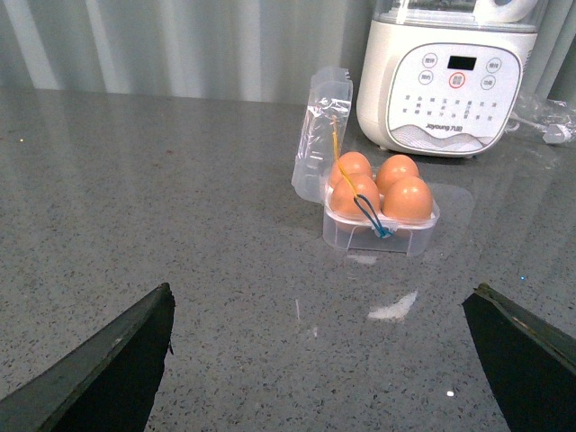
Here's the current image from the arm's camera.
Moving straight along its axis, the tool tip reaches the level of the egg at x=399, y=166 after 23.9 cm.
The side of the gripper that the egg at x=399, y=166 is on is the right.
